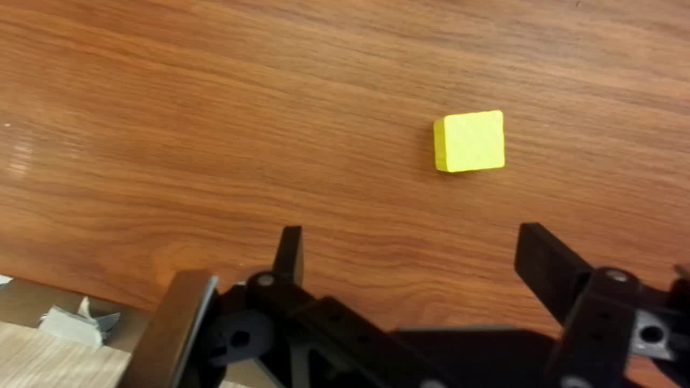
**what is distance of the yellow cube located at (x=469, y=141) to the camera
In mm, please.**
209

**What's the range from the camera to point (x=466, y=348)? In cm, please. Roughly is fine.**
9

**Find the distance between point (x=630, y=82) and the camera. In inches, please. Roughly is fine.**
9

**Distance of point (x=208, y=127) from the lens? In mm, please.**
250

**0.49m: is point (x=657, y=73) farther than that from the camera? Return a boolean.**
False

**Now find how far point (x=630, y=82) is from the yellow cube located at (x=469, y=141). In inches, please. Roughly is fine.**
4

